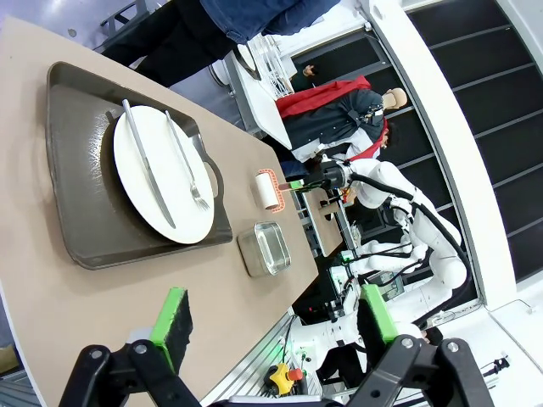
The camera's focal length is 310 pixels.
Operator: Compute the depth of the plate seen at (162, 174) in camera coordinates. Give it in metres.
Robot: I'd estimate 0.503 m.
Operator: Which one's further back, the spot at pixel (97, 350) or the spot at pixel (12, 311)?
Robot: The spot at pixel (12, 311) lies farther out.
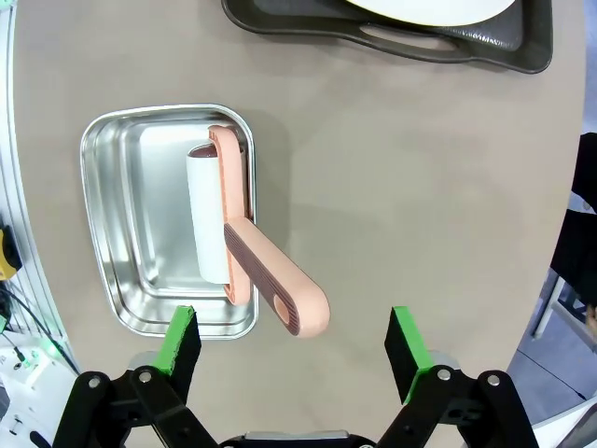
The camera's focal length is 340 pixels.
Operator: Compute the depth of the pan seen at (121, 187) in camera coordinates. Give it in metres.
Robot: I'd estimate 0.258 m.
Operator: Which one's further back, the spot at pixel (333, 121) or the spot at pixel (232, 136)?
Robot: The spot at pixel (333, 121) lies farther out.
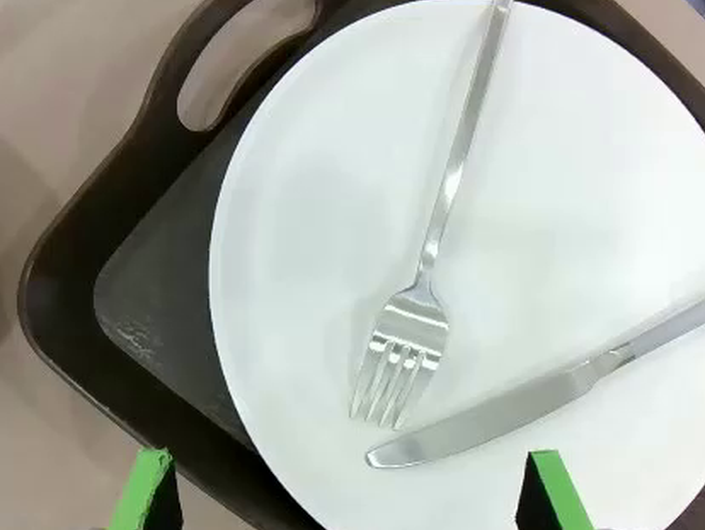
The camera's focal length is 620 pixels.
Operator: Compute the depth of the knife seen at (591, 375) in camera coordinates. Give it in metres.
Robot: I'd estimate 0.241 m.
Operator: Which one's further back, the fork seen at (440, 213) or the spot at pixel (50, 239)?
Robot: The fork seen at (440, 213) lies farther out.
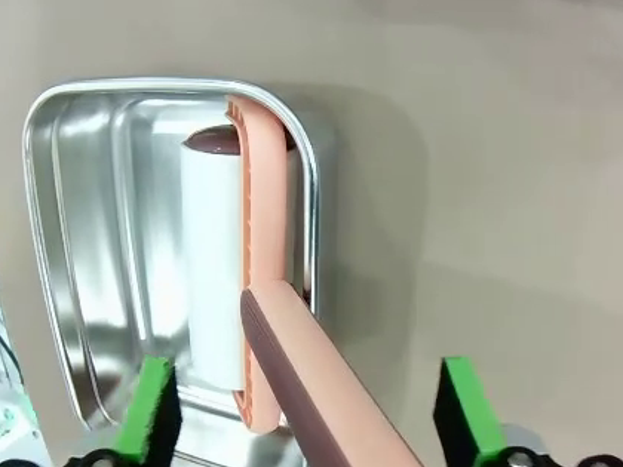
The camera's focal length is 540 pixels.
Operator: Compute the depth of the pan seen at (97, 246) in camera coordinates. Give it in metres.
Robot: I'd estimate 0.247 m.
